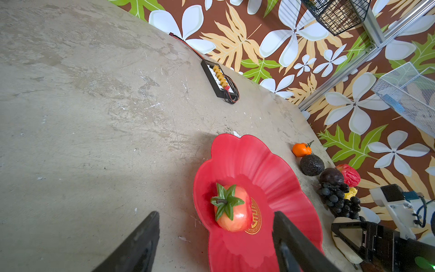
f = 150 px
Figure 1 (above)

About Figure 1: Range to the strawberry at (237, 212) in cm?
19.8 cm or so.
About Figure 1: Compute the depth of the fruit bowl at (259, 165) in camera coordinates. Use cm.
Roughly 32.3 cm.
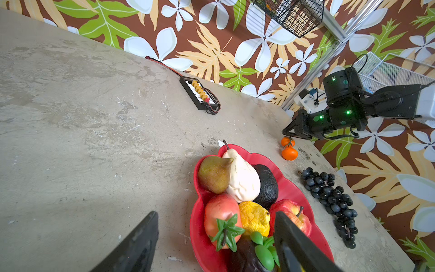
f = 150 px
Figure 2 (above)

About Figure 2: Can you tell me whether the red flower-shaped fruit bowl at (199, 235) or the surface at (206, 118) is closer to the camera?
The red flower-shaped fruit bowl at (199, 235) is closest.
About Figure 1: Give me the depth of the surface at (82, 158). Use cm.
Maybe 18.2 cm.
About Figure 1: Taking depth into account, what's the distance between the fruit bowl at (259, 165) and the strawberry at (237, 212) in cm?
It's about 14.3 cm.
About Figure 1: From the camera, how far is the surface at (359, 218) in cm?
Maybe 40.7 cm.
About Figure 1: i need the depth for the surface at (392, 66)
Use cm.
Its depth is about 62.3 cm.
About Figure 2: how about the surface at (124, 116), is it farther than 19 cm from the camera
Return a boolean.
True
